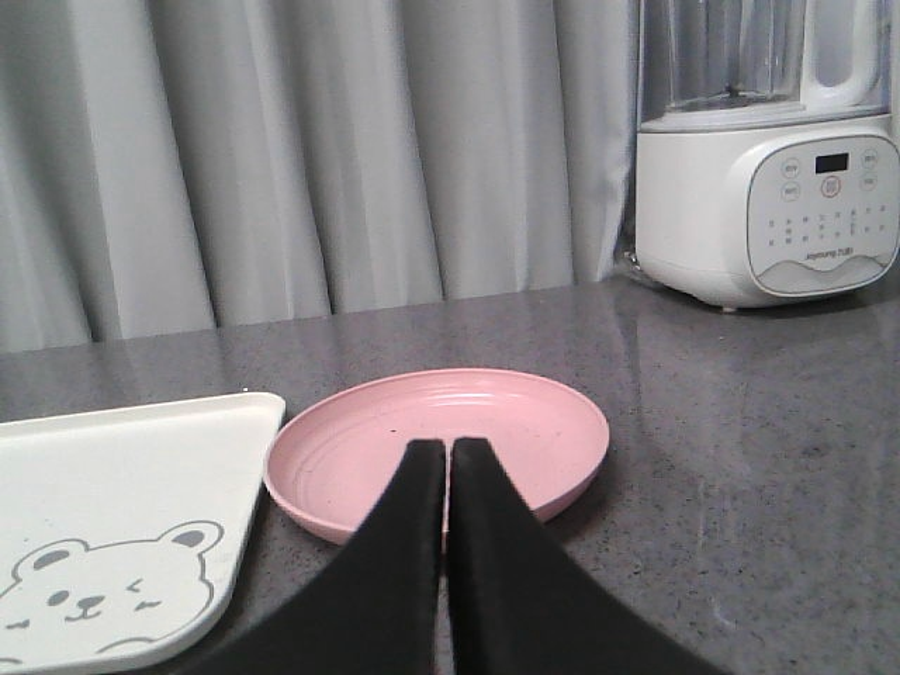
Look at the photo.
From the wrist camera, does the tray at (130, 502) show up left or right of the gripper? left
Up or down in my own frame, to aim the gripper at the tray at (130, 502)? down
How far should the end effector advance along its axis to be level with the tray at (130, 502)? 0.248 metres
